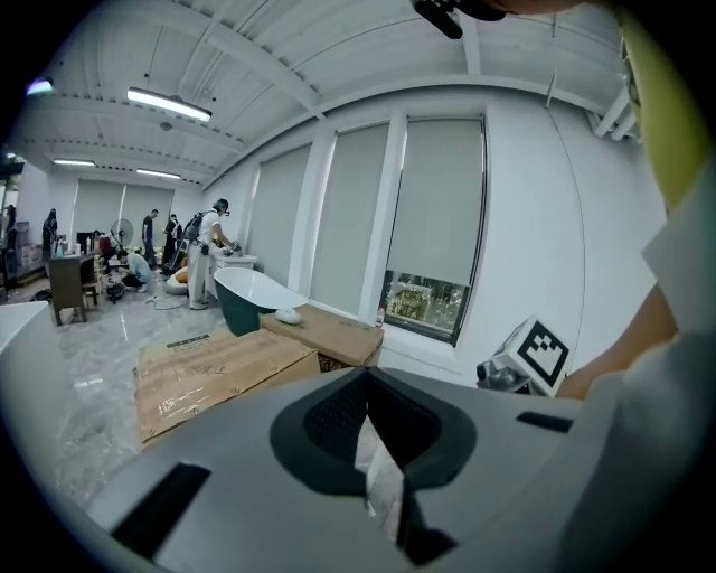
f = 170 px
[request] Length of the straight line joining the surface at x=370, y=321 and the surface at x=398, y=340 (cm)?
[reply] Roughly 30.3 cm.
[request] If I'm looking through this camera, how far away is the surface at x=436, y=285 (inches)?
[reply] Roughly 55.9 in.
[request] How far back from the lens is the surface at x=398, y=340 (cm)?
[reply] Roughly 127.1 cm.
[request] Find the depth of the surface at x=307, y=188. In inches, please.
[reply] Roughly 67.2 in.
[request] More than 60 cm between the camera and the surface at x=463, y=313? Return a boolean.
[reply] True
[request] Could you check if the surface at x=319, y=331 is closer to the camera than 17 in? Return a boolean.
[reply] False
